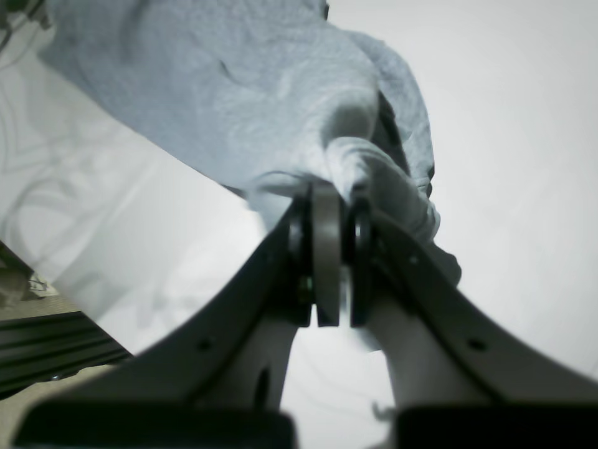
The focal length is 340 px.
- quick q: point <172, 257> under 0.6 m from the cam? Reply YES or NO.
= YES
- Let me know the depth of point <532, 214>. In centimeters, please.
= 33.9
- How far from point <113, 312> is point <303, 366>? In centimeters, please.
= 24.2
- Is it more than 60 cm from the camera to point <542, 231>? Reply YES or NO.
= NO
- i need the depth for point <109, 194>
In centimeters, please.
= 46.3
